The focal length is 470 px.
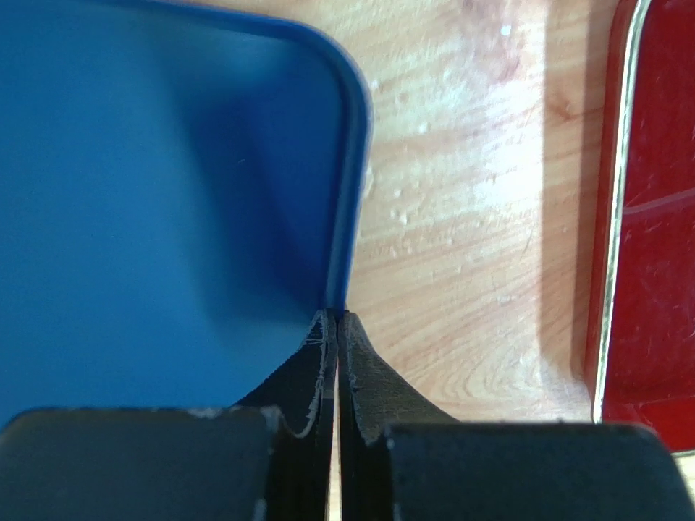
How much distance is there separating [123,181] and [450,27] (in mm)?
94

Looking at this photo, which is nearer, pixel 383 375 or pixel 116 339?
pixel 383 375

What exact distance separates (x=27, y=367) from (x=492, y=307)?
0.152m

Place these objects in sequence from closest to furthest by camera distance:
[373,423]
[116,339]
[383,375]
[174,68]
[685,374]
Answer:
[373,423], [383,375], [174,68], [116,339], [685,374]

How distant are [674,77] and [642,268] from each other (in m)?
0.058

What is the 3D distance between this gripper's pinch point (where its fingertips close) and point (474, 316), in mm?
46

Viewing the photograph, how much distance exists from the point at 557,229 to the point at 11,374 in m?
0.178

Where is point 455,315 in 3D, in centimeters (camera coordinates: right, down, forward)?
(3.6, 1.8, 15.7)

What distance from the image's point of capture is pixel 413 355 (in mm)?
163

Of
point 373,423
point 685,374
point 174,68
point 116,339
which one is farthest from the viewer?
point 685,374

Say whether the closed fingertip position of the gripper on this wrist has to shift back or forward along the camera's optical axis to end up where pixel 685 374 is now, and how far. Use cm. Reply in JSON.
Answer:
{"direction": "forward", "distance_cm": 2.4}

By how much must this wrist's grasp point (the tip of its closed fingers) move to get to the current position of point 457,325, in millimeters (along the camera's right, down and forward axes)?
(40, 1, 9)

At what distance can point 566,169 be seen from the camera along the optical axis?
0.448 ft

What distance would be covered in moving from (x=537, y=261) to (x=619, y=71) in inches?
2.26

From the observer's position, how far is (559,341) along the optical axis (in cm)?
16.5

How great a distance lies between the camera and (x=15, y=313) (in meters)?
0.139

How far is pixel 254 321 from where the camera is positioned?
0.147 m

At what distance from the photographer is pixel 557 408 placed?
179mm

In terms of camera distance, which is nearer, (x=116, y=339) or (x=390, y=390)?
(x=390, y=390)

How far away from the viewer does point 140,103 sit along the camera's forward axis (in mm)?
119

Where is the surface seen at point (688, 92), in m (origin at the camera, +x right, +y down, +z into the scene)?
(0.092, -0.045, 0.127)

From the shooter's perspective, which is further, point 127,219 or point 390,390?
point 127,219

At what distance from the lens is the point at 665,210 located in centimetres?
14.2

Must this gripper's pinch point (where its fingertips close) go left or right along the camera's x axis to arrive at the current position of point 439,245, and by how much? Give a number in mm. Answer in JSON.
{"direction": "right", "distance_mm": 31}

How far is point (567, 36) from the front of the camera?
120mm

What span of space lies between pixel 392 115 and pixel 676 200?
9.0cm

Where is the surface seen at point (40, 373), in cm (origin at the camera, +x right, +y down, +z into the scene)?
(-9.9, 3.6, 14.8)
